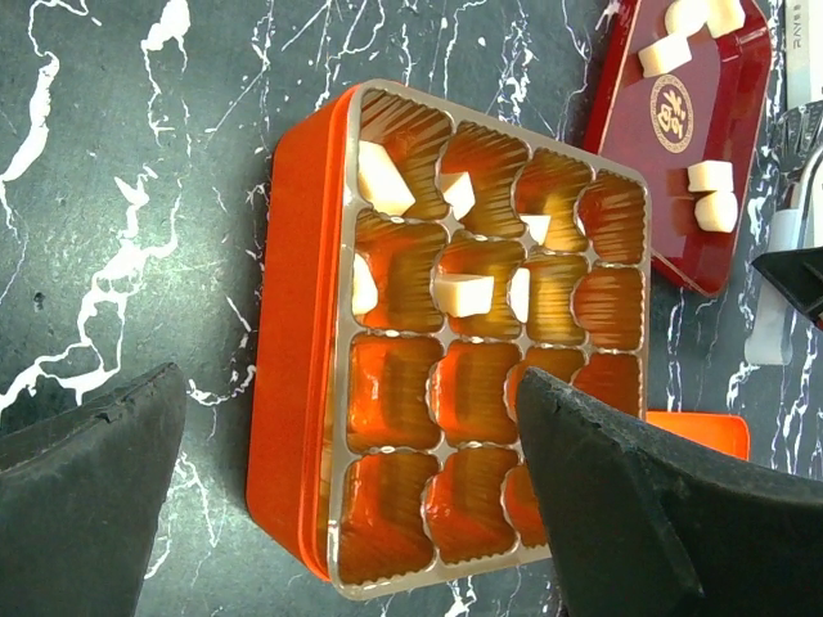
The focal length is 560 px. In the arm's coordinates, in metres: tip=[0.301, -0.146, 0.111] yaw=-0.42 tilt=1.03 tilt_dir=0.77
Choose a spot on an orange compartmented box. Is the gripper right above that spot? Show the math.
Orange compartmented box: at (385, 424)
Going straight down, the gripper lands at: (228, 365)
Offset right in the picture ≈ 0.057 m
Offset up in the picture ≈ -0.025 m
Picture right, in the arm's axes = (cos(yaw), sin(yaw)) = (cos(-0.42), sin(-0.42)) = (0.913, -0.408)
Picture up, in the arm's axes = (-sin(yaw), cos(yaw)) = (0.408, 0.913)
Move = offset right * picture right + offset up * picture up = 0.057 * (0.913, -0.408) + (-0.025) * (0.408, 0.913) = (0.042, -0.046) m
Goal = tip + move = (0.301, -0.146) + (0.042, -0.046) = (0.343, -0.192) m
Length of the move = sqrt(0.042^2 + (-0.046)^2) = 0.062 m
Lined up (within 0.02 m)? 0.062 >= 0.02, so no
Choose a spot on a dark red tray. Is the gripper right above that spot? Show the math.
Dark red tray: at (626, 138)
Going straight down, the gripper lands at: (228, 365)
Offset right in the picture ≈ 0.267 m
Offset up in the picture ≈ 0.145 m
Picture right, in the arm's axes = (cos(yaw), sin(yaw)) = (cos(-0.42), sin(-0.42)) = (0.913, -0.408)
Picture up, in the arm's axes = (-sin(yaw), cos(yaw)) = (0.408, 0.913)
Move = offset right * picture right + offset up * picture up = 0.267 * (0.913, -0.408) + 0.145 * (0.408, 0.913) = (0.303, 0.023) m
Goal = tip + move = (0.301, -0.146) + (0.303, 0.023) = (0.604, -0.123) m
Length of the move = sqrt(0.303^2 + 0.023^2) = 0.304 m
Lined up (within 0.02 m)? 0.304 >= 0.02, so no
